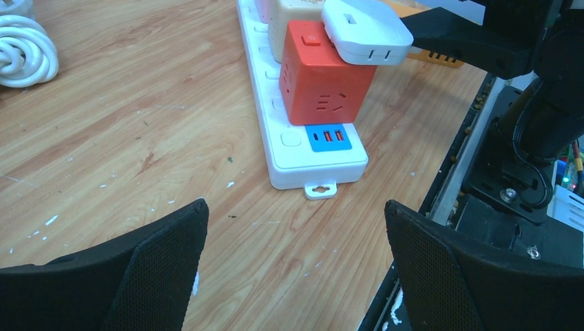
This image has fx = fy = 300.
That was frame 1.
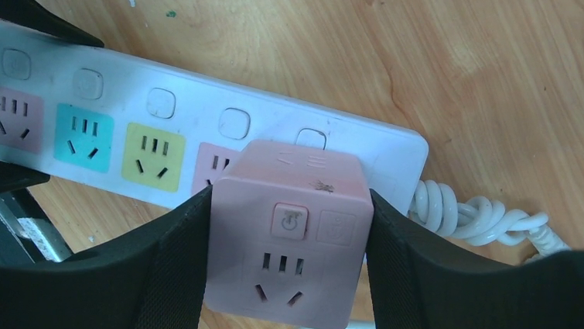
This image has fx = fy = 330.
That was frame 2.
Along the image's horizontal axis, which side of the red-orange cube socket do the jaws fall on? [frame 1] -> Left
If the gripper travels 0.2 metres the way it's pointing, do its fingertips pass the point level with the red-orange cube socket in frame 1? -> Yes
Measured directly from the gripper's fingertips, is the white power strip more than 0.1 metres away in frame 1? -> No
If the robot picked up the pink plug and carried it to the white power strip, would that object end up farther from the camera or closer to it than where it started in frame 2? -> Farther
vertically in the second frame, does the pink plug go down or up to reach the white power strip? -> Up
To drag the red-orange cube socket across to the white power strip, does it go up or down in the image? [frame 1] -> Down
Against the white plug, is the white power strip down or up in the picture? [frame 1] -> Down
